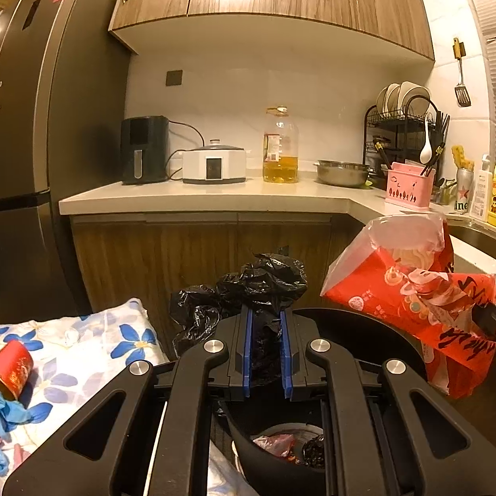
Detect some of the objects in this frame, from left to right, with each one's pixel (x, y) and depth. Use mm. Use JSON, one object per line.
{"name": "black air fryer", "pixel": [144, 140], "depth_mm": 898}
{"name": "white rice cooker", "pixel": [215, 162], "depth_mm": 879}
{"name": "cooking oil bottle", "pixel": [280, 159], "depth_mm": 995}
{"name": "metal bowl", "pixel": [341, 174], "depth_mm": 1027}
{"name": "pink plastic basket", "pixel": [406, 188], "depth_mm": 661}

